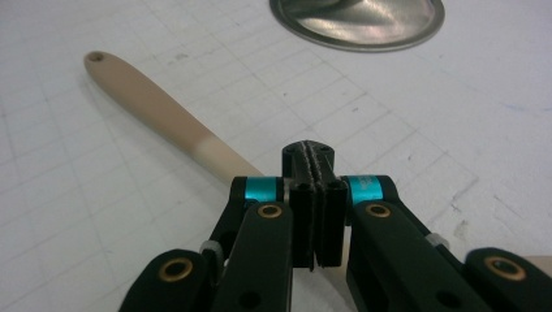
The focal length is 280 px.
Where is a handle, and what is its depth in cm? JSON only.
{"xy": [125, 83], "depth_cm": 17.1}
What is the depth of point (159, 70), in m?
0.193
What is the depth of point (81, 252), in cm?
12.3
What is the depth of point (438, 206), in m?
0.134
